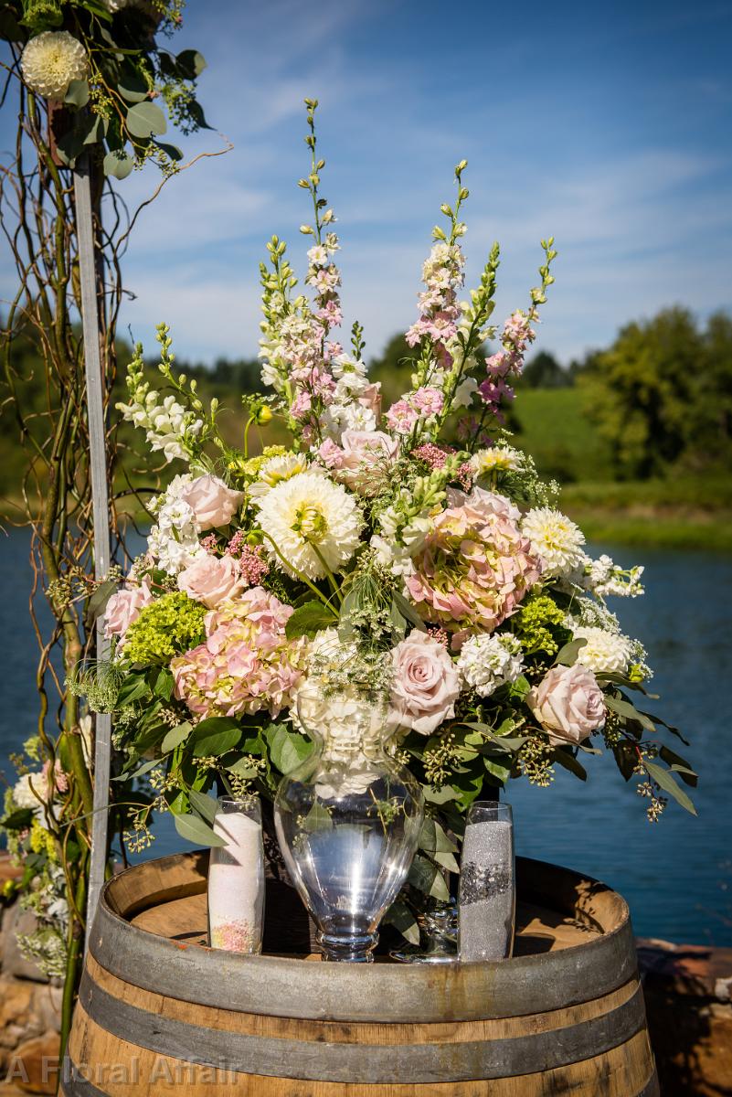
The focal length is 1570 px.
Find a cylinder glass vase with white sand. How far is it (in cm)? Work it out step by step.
Position in the image: (487, 884)
Edge pixels: (484, 959), (490, 801)
Apparent size = √((490 − 484)² + (959 − 801)²) = 158 px
Real size ≈ 17.0 cm
Depth = focal length × real size / apparent size = 1570 × 17.0 / 158 = 168.9 cm
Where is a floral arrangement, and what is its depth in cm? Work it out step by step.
Position in the image: (369, 567)
Edge pixels: (309, 101), (440, 885)
Apparent size = √((440 − 309)² + (885 − 101)²) = 795 px
Real size ≈ 91.6 cm
Depth = focal length × real size / apparent size = 1570 × 91.6 / 795 = 180.9 cm
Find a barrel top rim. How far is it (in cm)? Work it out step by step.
Position in the image: (373, 967)
Edge pixels: (92, 928), (622, 932)
Apparent size = √((622 − 92)² + (932 − 928)²) = 530 px
Real size ≈ 53.5 cm
Depth = focal length × real size / apparent size = 1570 × 53.5 / 530 = 158.5 cm
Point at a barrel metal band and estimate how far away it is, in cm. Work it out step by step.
Position in the image: (364, 1055)
Edge pixels: (83, 1007), (640, 1029)
Apparent size = √((640 − 83)² + (1029 − 1007)²) = 557 px
Real size ≈ 54.9 cm
Depth = focal length × real size / apparent size = 1570 × 54.9 / 557 = 154.7 cm
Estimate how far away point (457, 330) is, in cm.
192.9
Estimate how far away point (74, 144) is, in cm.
221.3
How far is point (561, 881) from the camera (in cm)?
199.2
